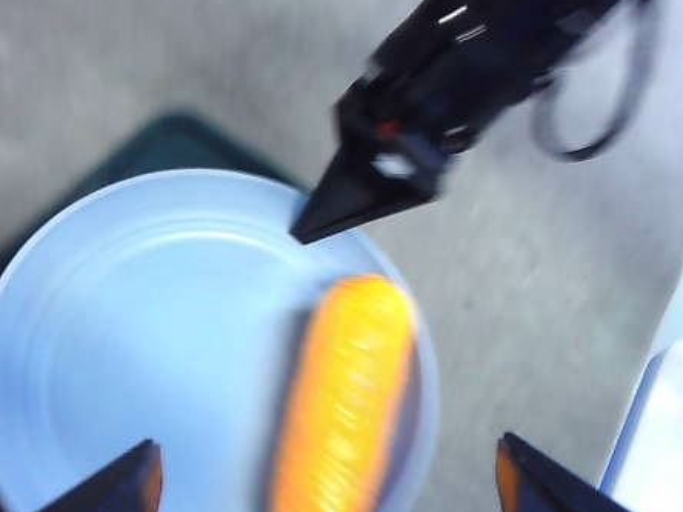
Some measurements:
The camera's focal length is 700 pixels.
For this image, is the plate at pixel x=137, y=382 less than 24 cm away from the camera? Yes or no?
no
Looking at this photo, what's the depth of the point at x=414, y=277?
50.2 cm
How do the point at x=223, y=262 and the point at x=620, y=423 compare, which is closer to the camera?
the point at x=223, y=262
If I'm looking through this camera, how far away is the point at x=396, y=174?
34.4 cm
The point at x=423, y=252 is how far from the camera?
51.5 cm
